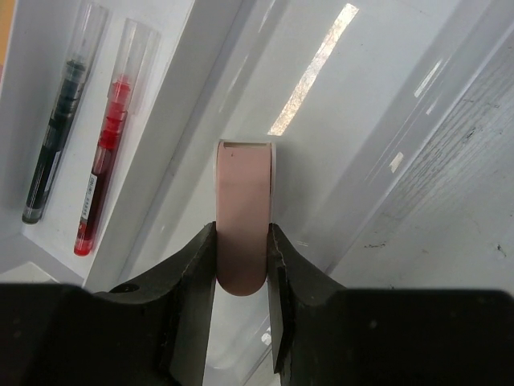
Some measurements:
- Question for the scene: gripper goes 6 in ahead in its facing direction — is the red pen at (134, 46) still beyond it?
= No
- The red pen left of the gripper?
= Yes
